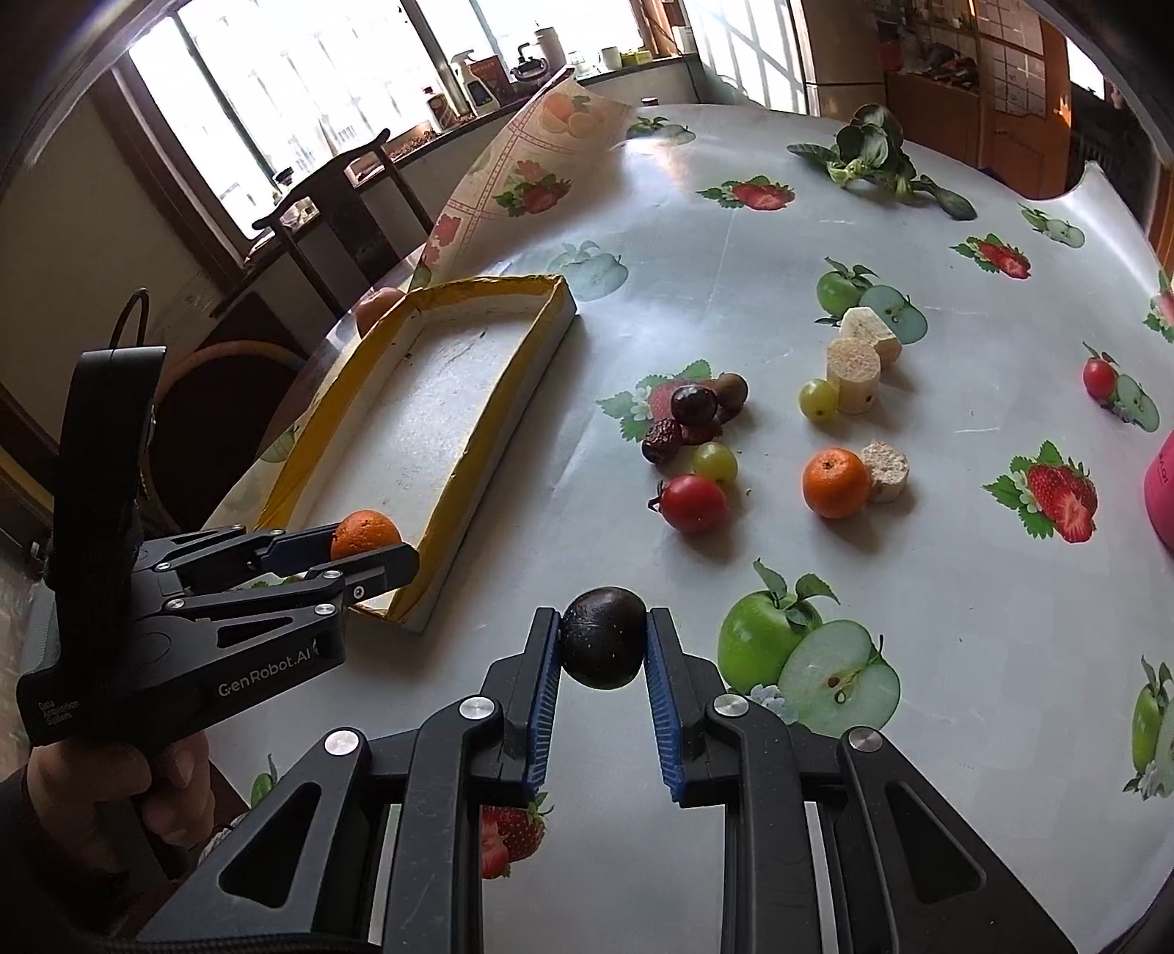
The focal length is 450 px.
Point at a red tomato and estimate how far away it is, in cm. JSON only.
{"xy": [690, 501], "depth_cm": 21.7}
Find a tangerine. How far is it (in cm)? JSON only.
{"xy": [837, 481], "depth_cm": 19.4}
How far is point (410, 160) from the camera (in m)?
0.952
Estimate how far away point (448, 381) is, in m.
0.364
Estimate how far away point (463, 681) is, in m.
0.222
